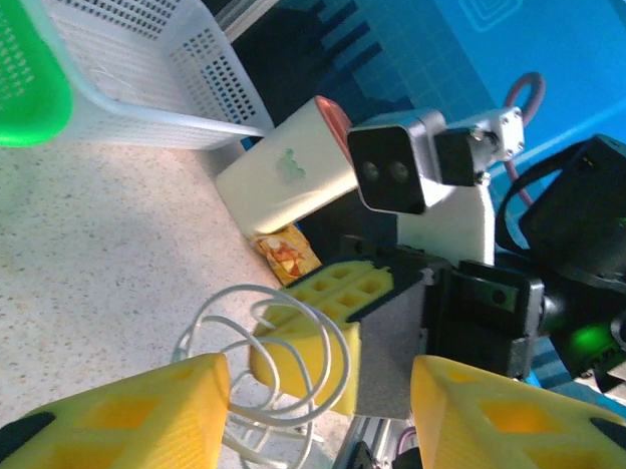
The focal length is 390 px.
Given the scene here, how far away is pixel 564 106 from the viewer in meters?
0.597

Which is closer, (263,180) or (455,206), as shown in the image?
(455,206)

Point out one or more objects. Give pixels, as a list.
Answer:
- cable (256,290)

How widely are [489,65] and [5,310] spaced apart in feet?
2.283

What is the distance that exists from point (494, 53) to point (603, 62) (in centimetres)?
15.2

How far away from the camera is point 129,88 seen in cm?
51.9

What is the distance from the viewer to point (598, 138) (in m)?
0.186

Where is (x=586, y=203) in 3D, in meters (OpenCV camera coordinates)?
(0.129, -0.014, 0.182)

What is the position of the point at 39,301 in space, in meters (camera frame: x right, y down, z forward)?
(-0.215, 0.053, 0.305)

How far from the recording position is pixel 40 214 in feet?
1.114

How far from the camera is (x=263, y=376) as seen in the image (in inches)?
5.39

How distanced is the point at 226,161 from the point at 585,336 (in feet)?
1.826

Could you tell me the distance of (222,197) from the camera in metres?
0.589

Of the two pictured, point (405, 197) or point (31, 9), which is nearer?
point (405, 197)

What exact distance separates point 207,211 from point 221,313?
15.1cm

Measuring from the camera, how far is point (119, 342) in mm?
344

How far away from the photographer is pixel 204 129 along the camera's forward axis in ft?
1.451

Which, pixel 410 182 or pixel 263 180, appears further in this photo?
pixel 263 180
